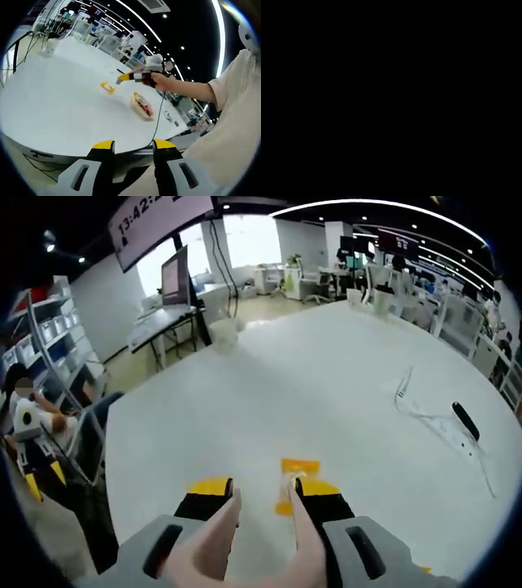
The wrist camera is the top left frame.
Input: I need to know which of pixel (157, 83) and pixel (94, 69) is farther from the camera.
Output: Pixel (94, 69).
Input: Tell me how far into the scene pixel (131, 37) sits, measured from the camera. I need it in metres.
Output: Around 3.67 m.
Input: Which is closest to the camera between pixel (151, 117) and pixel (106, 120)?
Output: Pixel (106, 120).
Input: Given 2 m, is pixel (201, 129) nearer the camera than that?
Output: Nope.
